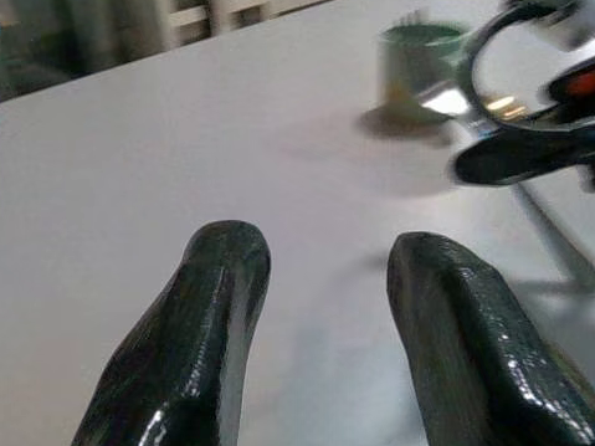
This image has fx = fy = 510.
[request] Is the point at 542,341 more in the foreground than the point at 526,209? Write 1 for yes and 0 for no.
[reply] 1
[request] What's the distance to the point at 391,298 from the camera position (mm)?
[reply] 112 mm
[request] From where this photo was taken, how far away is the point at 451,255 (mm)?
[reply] 82 mm
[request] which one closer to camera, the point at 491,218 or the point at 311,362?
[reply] the point at 311,362
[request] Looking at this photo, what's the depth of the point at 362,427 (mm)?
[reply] 215 mm
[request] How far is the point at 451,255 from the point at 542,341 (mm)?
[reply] 21 mm
